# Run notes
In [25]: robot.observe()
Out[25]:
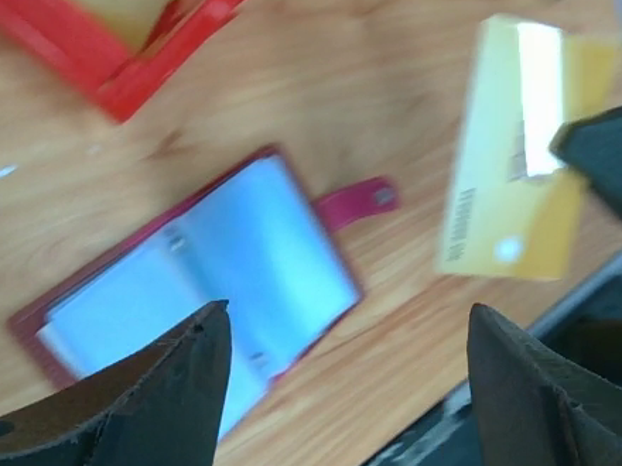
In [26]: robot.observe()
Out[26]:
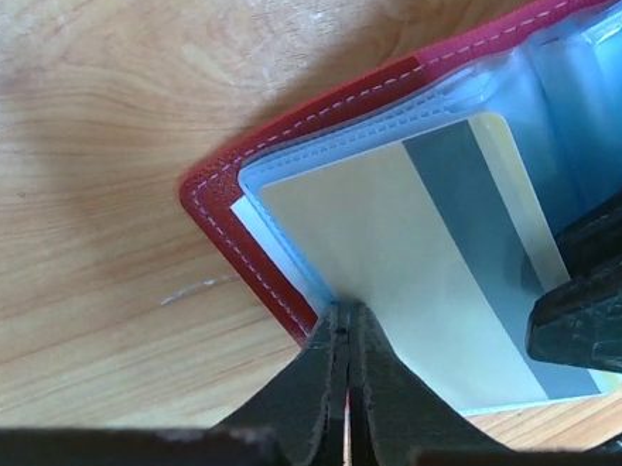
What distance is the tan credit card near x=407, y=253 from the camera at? around 12.7 centimeters
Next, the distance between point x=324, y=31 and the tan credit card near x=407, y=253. around 4.9 centimeters
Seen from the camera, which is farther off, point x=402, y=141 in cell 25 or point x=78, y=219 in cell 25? point x=402, y=141 in cell 25
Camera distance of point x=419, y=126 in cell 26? around 11.2 centimeters
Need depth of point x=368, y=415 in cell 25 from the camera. around 35.4 centimeters
